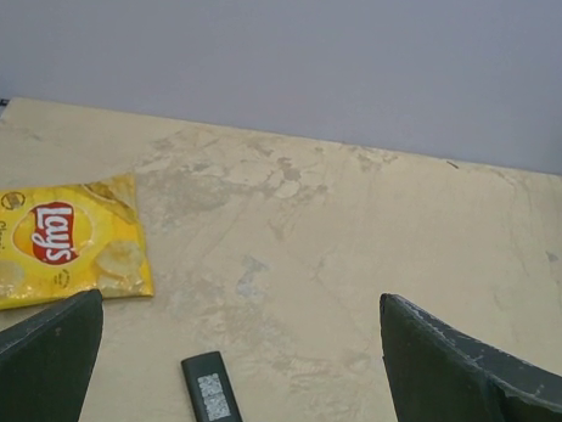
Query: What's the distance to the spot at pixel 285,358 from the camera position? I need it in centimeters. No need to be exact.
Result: Around 48 cm.
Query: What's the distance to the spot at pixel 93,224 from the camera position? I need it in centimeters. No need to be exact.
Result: Around 51 cm.
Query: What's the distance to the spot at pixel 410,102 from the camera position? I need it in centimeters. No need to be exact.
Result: Around 69 cm.
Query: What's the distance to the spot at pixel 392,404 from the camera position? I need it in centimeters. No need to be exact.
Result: Around 47 cm.
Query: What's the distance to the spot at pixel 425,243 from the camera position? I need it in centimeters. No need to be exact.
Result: Around 62 cm.
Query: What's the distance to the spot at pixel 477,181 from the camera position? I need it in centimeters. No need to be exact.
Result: Around 74 cm.
